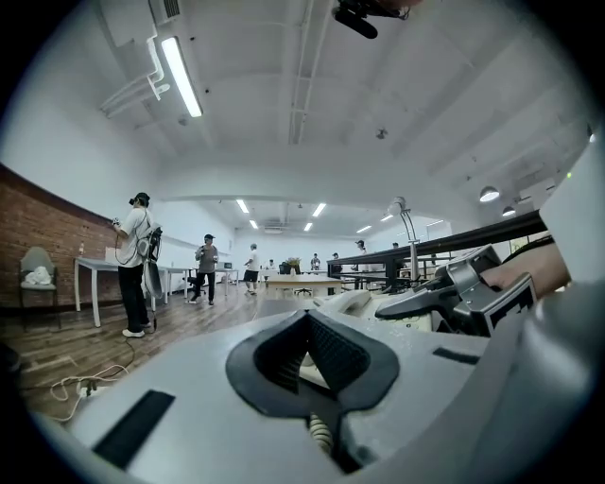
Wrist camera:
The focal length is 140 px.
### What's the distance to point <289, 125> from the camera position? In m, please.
2.212

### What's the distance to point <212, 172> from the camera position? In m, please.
2.389

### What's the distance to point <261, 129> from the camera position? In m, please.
2.341

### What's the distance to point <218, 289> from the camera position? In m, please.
4.490

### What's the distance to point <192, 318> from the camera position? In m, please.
1.814

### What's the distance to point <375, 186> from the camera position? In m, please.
2.894

